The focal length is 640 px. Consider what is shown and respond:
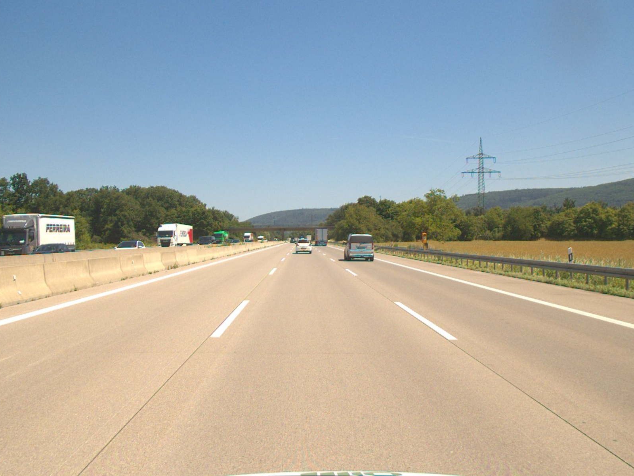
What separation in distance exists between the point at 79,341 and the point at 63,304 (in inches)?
218

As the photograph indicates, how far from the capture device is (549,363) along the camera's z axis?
7.99 meters

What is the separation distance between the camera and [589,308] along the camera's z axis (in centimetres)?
1459

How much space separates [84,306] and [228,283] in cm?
771

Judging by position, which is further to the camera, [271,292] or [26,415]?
[271,292]

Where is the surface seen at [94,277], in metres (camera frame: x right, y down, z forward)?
(-7.07, 1.18, 20.32)

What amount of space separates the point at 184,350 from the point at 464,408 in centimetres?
433

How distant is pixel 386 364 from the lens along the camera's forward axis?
25.7 ft

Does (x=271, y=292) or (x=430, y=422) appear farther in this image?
(x=271, y=292)

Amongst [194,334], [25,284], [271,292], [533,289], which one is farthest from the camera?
[533,289]

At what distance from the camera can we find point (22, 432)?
502cm

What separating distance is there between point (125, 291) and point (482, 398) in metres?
14.1

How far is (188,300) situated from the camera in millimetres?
15723

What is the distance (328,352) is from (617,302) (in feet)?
34.7

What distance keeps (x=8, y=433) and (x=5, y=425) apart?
219 mm

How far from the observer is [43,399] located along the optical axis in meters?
6.05

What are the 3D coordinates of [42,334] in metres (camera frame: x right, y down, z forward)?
(-4.32, 1.46, 10.10)

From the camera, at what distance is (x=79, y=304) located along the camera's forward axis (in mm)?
14629

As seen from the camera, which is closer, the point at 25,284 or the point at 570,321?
the point at 570,321

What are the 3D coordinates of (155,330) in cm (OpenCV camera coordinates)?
(-268, 146, 1061)

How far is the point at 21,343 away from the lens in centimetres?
935

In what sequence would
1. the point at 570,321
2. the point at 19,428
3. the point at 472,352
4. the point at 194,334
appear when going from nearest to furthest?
1. the point at 19,428
2. the point at 472,352
3. the point at 194,334
4. the point at 570,321

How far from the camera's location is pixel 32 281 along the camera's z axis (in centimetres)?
1589
